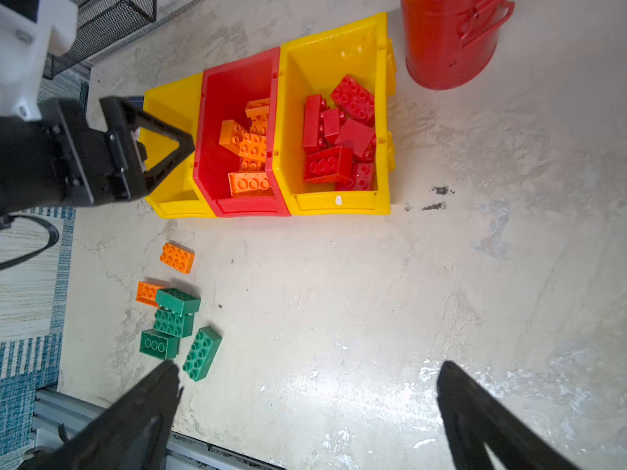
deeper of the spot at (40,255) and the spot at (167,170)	the spot at (40,255)
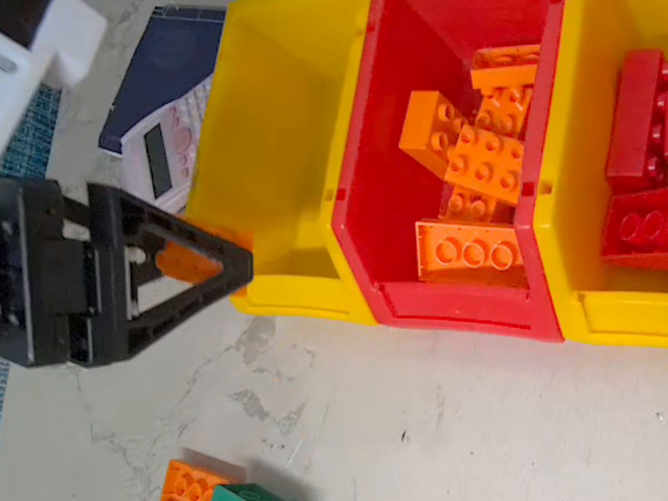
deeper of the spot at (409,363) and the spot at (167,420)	the spot at (167,420)
